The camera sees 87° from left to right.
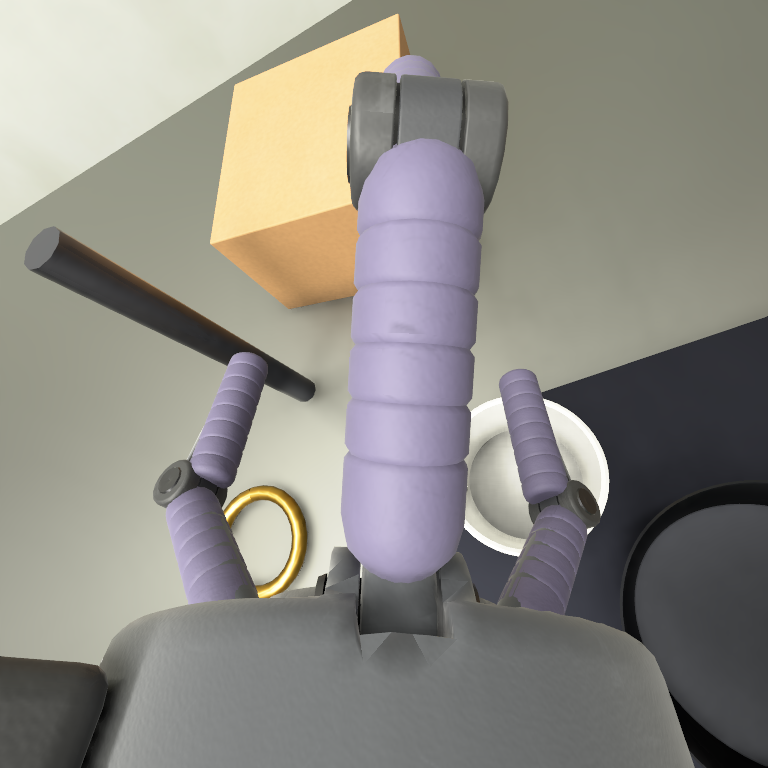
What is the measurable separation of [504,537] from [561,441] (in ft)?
0.297

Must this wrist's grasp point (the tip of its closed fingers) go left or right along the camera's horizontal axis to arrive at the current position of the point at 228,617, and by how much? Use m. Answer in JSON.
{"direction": "left", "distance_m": 0.017}

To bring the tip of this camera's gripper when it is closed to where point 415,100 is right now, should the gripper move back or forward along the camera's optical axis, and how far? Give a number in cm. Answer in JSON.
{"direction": "back", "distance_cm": 8.9}

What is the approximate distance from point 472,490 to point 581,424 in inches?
4.82

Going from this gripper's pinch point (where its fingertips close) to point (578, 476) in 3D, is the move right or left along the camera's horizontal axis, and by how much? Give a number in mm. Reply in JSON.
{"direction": "right", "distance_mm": 151}

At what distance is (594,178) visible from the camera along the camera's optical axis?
1.389ft

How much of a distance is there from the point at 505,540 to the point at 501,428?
92 millimetres

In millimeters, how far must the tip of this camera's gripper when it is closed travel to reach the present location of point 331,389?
336

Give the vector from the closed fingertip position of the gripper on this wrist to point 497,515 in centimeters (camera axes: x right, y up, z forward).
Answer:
(9.1, -13.2, 19.9)

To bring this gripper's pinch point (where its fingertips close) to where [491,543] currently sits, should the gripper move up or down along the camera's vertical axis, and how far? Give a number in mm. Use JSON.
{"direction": "down", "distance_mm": 122}

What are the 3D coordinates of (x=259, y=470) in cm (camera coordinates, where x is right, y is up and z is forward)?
(-14.3, -9.9, 45.9)

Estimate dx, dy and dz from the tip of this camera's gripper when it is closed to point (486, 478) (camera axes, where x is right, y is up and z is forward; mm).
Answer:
(85, -104, 210)

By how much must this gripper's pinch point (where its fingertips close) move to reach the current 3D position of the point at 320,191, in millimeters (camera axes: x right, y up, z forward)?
(-59, 149, 231)

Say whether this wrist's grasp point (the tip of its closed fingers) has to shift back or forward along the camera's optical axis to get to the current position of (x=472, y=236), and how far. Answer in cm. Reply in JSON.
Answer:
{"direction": "back", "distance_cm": 8.8}

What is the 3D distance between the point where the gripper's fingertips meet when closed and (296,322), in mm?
397

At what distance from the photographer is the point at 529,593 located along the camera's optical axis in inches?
3.55

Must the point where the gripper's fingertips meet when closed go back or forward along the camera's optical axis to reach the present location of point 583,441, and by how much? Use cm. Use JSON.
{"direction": "forward", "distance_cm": 13.3}

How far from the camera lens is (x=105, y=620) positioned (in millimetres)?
471

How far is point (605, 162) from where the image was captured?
0.425 metres

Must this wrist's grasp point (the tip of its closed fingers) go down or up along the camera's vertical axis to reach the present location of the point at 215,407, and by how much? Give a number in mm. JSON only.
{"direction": "down", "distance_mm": 32}
